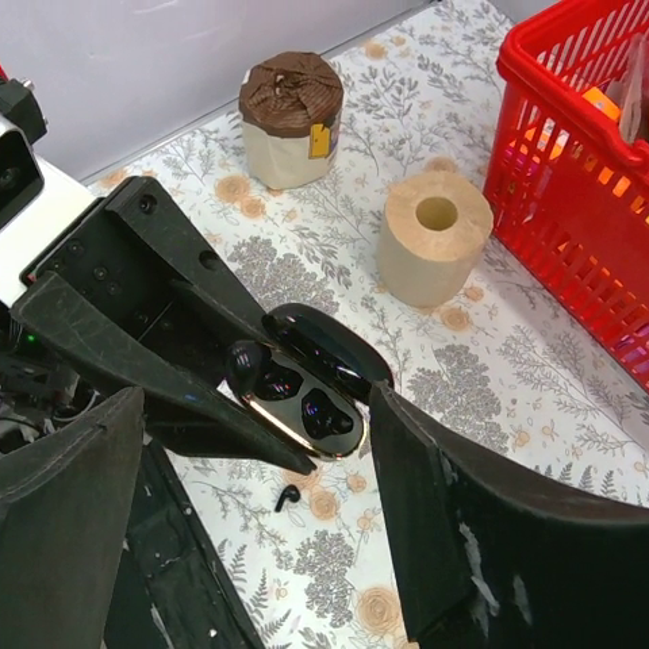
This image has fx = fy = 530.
[request] Give the horizontal offset in the image from the fingertips to the red basket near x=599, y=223.
A. 291 millimeters right
B. 291 millimeters left
[reply] A
[request] How deep is the red basket relative to the fingertips, in the gripper's pointing direction?
A. 105 millimeters
B. 172 millimeters
C. 282 millimeters
[reply] C
